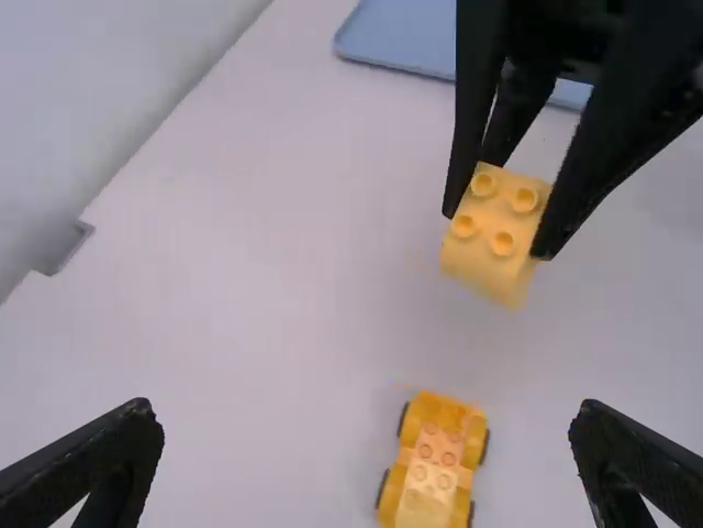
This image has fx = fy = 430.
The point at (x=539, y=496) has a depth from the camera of 29.0 centimeters.
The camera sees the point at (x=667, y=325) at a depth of 33.6 centimeters.
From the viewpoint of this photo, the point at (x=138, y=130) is 52.3 centimeters away.
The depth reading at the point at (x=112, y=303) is 40.3 centimeters.
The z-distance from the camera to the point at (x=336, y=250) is 40.3 centimeters.
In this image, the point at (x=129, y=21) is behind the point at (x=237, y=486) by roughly 15.6 centimeters.
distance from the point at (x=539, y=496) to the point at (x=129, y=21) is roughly 59.8 centimeters
